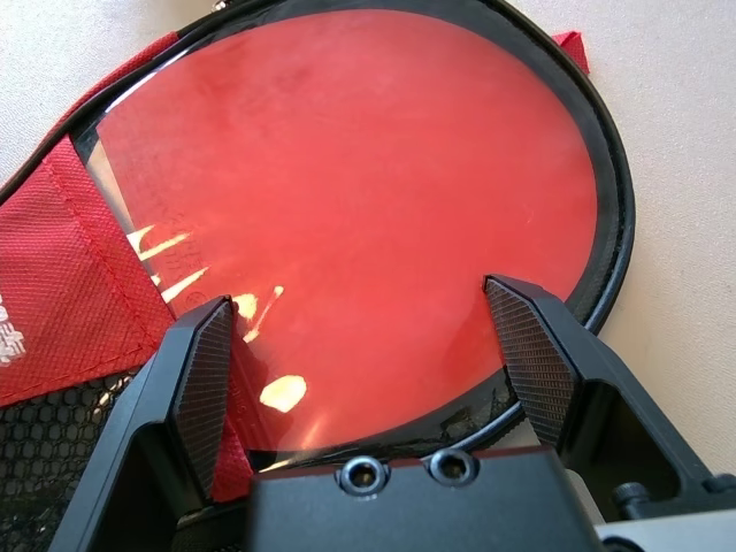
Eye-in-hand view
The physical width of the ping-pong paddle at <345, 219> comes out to 14 cm.
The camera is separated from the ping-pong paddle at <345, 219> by 13 cm.
